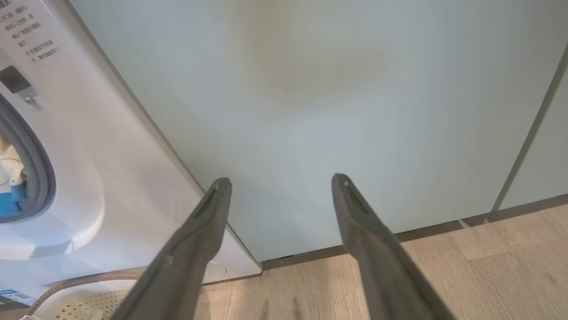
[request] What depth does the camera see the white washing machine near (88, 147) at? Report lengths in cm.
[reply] roughly 25.8 cm
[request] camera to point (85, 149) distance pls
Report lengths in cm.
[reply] roughly 25.9 cm
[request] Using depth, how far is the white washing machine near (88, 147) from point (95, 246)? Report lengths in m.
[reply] roughly 0.223 m
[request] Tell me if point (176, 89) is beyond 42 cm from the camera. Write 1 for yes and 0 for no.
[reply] 0
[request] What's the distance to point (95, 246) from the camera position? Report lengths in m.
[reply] roughly 0.390 m
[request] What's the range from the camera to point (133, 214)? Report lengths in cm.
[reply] roughly 34.1 cm
